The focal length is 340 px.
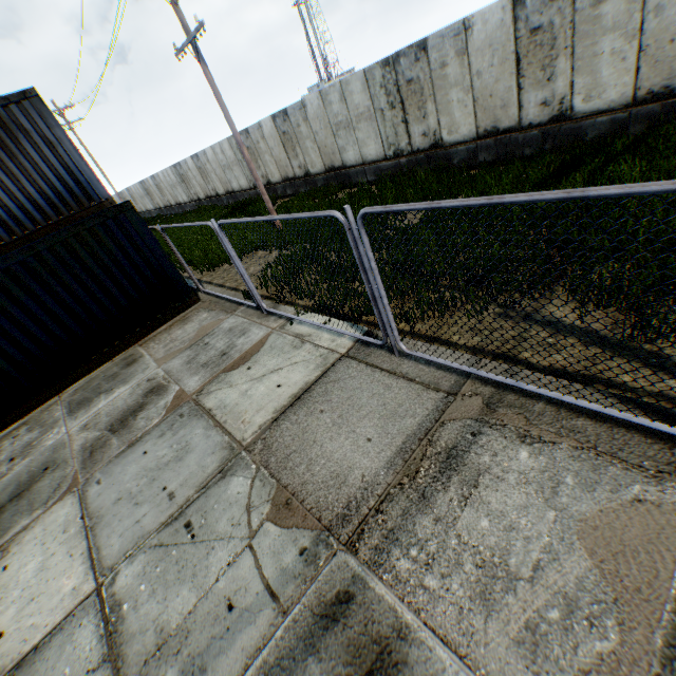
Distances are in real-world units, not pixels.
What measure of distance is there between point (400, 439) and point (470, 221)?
5.74 meters

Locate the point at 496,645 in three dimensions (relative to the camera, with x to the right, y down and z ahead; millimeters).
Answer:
(1057, 2048, 2248)

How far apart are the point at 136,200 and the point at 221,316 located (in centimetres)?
4035

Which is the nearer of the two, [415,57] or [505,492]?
[505,492]

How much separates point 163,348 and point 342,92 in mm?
11238

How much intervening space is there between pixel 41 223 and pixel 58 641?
9945 millimetres

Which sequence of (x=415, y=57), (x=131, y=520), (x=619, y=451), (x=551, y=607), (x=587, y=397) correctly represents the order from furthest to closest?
(x=415, y=57) > (x=131, y=520) > (x=587, y=397) > (x=619, y=451) > (x=551, y=607)

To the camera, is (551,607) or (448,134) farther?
(448,134)

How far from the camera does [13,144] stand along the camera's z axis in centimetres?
850

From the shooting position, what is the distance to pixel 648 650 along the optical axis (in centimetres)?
201

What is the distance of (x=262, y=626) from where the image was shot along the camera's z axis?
2.81 meters

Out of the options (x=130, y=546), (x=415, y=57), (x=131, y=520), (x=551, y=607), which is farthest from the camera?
(x=415, y=57)

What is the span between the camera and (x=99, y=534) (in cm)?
422

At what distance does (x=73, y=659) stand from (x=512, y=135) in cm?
1324

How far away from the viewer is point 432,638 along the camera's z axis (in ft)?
7.84

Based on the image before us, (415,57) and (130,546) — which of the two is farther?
(415,57)

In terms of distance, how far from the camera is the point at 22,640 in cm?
347

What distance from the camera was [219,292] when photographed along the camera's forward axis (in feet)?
32.5

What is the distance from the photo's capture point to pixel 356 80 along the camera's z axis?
468 inches

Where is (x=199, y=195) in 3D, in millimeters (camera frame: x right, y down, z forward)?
(-11044, -11296, 26875)

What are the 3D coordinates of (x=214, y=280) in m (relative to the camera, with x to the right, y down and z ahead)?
(-4.22, -1.97, 11.59)

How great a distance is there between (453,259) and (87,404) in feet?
26.7

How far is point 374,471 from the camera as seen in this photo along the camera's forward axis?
3572 millimetres
